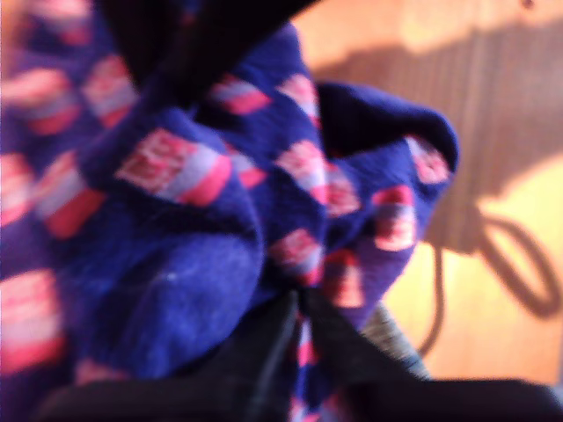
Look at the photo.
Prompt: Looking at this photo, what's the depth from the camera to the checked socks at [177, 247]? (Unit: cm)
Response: 9.2 centimeters

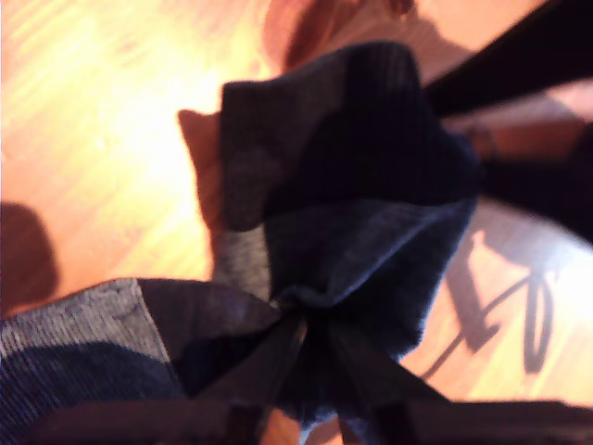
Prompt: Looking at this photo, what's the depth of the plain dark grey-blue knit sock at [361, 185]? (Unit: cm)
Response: 11.3 centimeters

